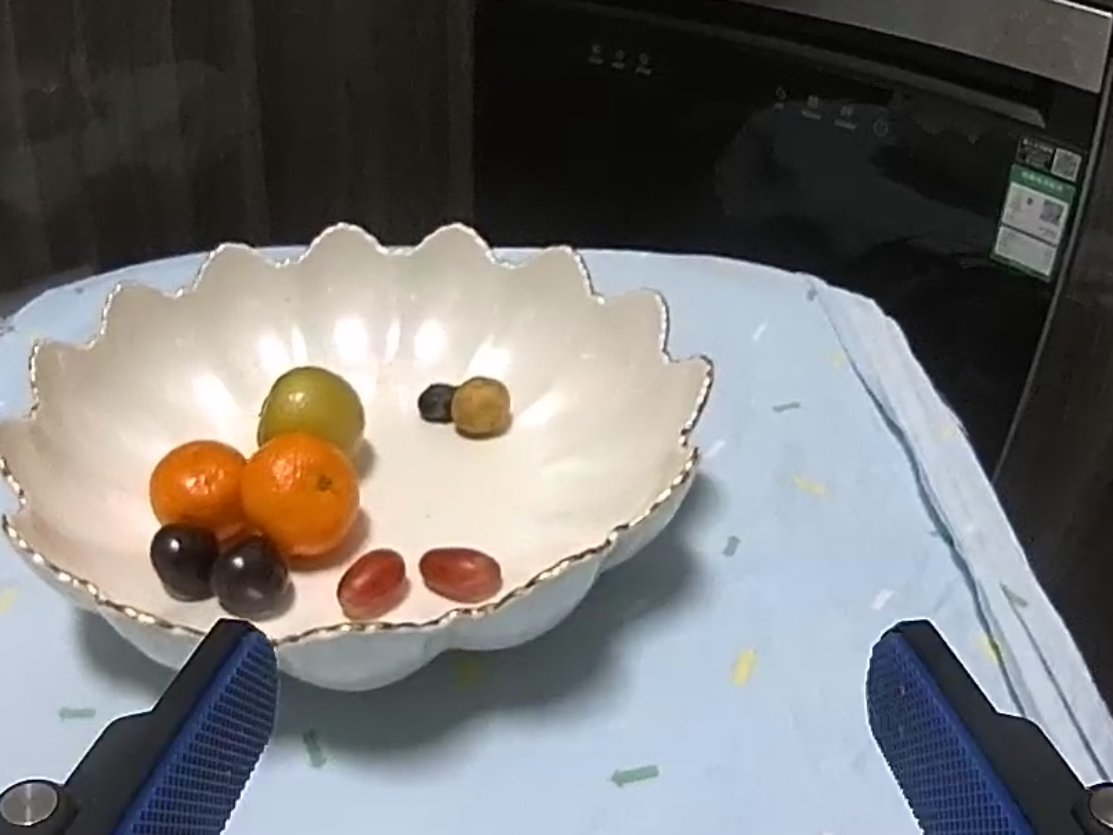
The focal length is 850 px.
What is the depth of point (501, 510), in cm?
34.6
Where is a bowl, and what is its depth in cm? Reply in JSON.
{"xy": [562, 459], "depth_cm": 36.9}
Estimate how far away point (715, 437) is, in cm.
40.0
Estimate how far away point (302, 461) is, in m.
0.303
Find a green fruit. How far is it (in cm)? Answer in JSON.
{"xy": [313, 407], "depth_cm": 33.1}
